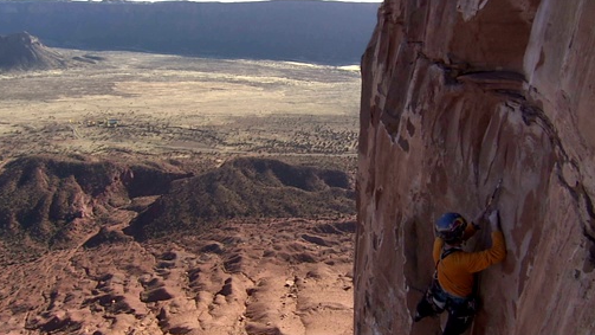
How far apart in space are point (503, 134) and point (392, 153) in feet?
11.1

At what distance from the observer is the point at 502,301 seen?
5177 mm

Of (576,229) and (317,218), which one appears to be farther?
(317,218)

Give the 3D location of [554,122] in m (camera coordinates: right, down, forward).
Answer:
(2.10, -0.37, 4.62)

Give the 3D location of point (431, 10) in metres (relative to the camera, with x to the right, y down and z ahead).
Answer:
(1.78, -2.09, 7.61)

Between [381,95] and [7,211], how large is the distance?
29152 millimetres

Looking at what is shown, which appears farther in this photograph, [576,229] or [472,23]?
[472,23]

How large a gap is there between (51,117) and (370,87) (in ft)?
201

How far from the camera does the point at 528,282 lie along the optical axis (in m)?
4.64

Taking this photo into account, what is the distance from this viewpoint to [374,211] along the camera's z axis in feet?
32.2

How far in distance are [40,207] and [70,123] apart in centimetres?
3051

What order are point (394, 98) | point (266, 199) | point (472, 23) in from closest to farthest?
point (472, 23) < point (394, 98) < point (266, 199)

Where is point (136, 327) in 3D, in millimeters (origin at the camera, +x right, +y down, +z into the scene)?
(-5670, 5638, 20206)

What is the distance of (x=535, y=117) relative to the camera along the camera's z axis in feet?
16.2

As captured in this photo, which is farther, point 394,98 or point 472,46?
point 394,98

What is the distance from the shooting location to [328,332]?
19.1 meters

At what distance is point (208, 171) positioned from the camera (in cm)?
3721

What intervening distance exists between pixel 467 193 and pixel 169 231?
2585 cm

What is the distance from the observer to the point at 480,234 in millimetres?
5691

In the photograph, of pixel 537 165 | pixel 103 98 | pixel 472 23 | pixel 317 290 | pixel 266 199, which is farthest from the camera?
pixel 103 98

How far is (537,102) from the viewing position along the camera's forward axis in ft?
16.5

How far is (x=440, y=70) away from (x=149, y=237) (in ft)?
83.0

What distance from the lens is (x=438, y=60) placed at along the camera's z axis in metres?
7.31
